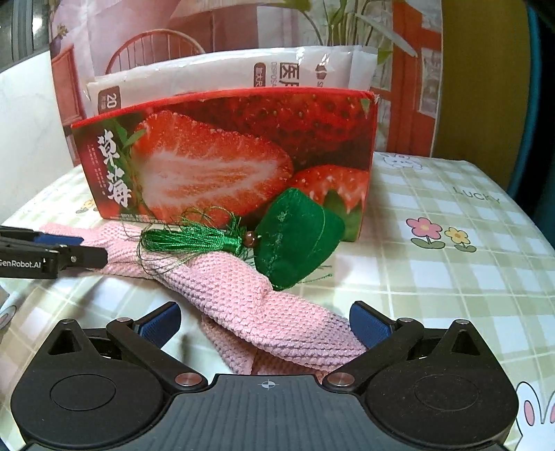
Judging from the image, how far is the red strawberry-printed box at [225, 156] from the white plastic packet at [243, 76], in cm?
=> Around 6.9 cm, point to point.
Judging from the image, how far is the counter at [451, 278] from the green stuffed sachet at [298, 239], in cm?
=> Around 14.0 cm, point to point.
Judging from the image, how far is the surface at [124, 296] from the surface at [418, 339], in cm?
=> Around 20.2 cm, point to point.
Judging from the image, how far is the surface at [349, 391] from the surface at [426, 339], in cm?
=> Around 4.1 cm, point to point.
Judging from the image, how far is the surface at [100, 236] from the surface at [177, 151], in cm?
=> Around 11.3 cm, point to point.
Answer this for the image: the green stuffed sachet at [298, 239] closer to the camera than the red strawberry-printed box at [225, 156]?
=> Yes
